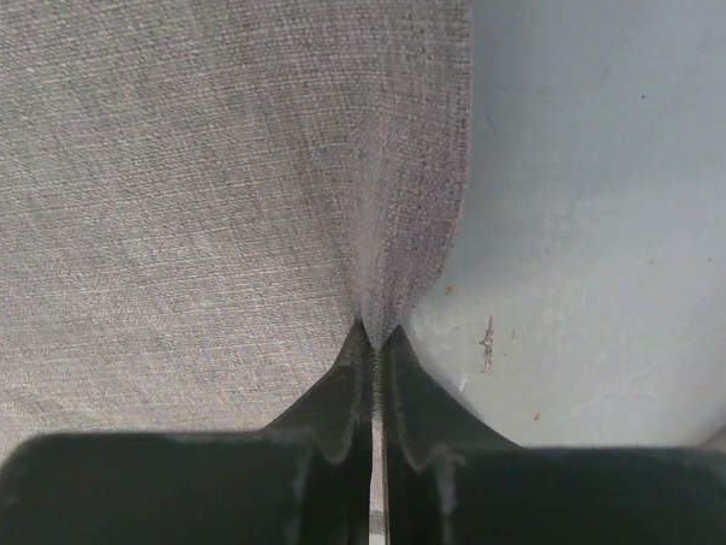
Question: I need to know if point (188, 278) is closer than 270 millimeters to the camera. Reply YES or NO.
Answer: YES

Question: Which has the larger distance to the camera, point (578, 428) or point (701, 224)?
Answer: point (578, 428)

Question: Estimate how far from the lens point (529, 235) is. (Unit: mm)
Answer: 127

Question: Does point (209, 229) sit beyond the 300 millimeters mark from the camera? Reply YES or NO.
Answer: NO

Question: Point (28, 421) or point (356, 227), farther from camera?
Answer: point (28, 421)

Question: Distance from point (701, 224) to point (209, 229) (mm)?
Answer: 120

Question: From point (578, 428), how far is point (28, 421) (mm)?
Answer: 198

